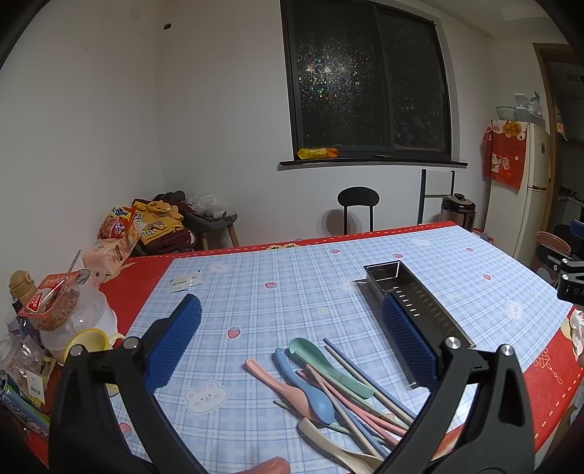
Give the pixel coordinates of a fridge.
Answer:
(529, 189)

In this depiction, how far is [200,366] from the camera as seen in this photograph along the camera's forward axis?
293 millimetres

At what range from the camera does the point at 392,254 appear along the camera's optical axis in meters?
0.584

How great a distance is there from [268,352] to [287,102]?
1.309 m

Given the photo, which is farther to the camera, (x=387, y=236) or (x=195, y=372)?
(x=387, y=236)

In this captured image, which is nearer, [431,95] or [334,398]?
[334,398]

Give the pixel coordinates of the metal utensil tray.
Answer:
[412,299]

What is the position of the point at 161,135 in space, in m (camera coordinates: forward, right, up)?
(1.141, -0.820, 0.619)

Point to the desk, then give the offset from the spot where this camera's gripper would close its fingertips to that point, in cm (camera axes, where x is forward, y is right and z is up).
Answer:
(277, 262), offset (46.9, -4.0, -4.2)

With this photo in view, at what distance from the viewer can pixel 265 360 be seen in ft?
1.021

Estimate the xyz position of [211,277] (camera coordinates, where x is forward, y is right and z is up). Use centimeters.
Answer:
(54.7, -20.7, -11.3)

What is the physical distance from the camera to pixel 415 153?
4.907 ft

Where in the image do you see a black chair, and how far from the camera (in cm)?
(358, 198), 124.9 cm

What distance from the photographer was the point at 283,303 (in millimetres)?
444

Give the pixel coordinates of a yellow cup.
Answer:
(89, 341)

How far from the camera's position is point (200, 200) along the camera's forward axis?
1.129 meters

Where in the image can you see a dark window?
(368, 83)

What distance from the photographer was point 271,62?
108.0 cm

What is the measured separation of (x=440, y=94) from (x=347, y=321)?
2.023 metres

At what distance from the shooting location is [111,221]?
2.059 feet

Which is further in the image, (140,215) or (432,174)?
(432,174)

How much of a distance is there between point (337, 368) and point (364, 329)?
0.096 metres

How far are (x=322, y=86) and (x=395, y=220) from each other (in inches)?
42.64
